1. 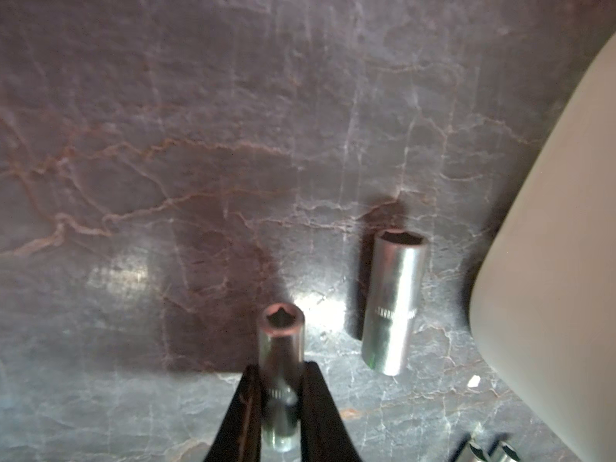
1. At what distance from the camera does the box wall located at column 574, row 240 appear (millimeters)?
82 mm or so.
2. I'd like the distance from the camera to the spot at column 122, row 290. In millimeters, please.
The spot at column 122, row 290 sits about 78 mm away.
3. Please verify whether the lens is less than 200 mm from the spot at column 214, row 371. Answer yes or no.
yes
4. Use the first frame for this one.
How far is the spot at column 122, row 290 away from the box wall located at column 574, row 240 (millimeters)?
It comes to 136 mm.
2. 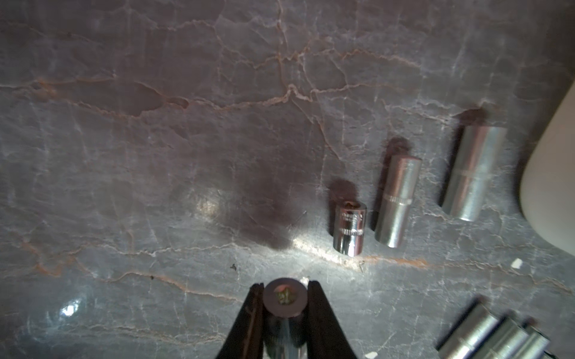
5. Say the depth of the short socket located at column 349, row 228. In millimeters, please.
Close to 108 mm.
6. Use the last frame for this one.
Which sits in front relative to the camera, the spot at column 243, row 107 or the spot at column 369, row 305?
The spot at column 243, row 107 is in front.
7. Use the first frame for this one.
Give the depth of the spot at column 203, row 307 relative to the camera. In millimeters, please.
It's roughly 87 mm from the lens.
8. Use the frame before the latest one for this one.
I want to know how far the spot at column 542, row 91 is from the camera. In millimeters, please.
Roughly 99 mm.
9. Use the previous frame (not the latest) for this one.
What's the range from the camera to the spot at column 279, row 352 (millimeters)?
Its depth is about 73 mm.
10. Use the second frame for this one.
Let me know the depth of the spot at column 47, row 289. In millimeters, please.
Looks like 127 mm.
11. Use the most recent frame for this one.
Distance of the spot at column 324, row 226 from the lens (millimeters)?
124 mm, roughly.
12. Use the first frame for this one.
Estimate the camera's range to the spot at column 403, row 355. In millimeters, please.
Approximately 96 mm.
